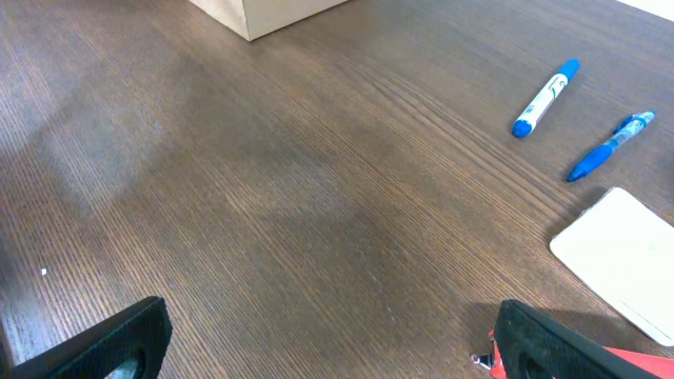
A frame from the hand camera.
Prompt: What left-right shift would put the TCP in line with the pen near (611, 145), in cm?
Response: right 23.0 cm

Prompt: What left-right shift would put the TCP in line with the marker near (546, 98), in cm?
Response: right 19.3 cm

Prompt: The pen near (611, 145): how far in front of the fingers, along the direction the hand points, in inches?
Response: about 8.0 in

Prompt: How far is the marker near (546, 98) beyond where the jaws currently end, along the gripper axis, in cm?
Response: about 24.7 cm

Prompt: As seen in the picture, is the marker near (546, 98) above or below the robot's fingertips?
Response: above

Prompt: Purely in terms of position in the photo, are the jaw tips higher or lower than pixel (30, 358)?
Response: higher

